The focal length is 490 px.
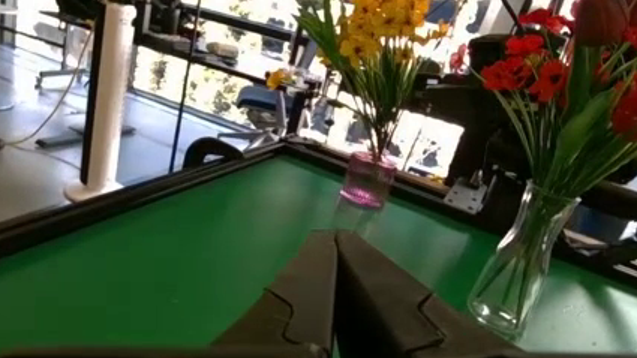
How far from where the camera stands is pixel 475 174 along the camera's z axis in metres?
0.862

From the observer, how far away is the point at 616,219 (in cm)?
105.0

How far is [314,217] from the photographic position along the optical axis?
0.613 meters

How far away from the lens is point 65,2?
2.242 metres

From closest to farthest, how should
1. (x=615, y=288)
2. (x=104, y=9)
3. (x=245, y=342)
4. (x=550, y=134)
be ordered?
(x=245, y=342), (x=550, y=134), (x=615, y=288), (x=104, y=9)

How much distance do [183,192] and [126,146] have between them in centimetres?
257.3

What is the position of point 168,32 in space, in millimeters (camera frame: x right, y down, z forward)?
(-750, -734, 2360)

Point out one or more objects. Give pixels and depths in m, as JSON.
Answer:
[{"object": "small purple vase", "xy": [364, 180], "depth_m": 0.692}]

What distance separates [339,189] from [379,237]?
0.147m

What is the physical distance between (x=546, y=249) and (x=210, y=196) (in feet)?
1.197

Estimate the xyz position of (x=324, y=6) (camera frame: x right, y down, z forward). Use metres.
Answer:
(0.006, -0.214, 0.602)

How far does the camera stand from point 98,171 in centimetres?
218.1

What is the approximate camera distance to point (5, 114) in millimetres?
2865

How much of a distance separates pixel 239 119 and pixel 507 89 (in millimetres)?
3268

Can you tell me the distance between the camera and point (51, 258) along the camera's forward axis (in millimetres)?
381

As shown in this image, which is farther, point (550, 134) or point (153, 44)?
point (153, 44)

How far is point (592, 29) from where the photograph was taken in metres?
0.339

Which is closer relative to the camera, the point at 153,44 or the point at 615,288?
the point at 615,288
